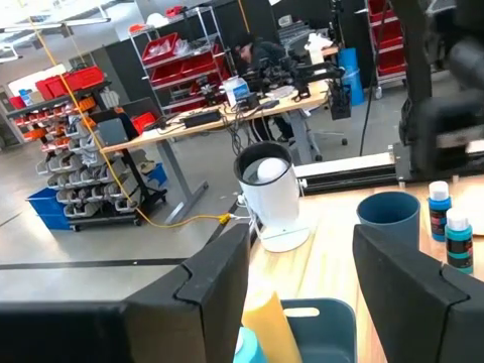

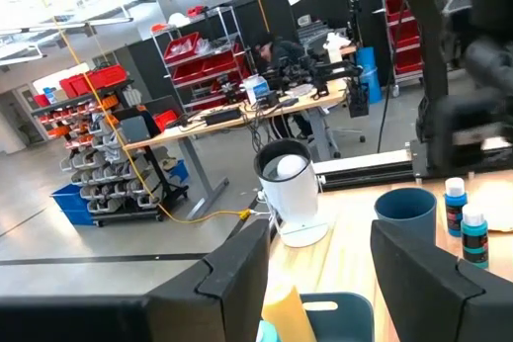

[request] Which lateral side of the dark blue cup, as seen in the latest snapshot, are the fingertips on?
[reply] left
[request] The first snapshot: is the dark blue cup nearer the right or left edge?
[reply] right
